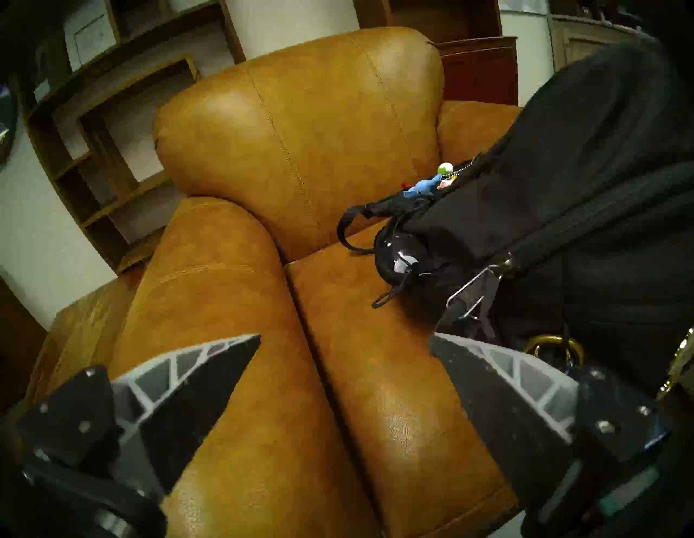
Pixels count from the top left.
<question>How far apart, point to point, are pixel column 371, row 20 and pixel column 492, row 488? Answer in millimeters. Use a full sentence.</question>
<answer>Pixel column 371, row 20 and pixel column 492, row 488 sit about 1897 mm from each other.</answer>
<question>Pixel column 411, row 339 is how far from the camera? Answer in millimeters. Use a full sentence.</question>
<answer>The camera is separated from pixel column 411, row 339 by 361 mm.</answer>
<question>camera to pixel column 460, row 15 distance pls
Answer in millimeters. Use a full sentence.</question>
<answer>By my estimate, pixel column 460, row 15 is 1481 mm from the camera.</answer>
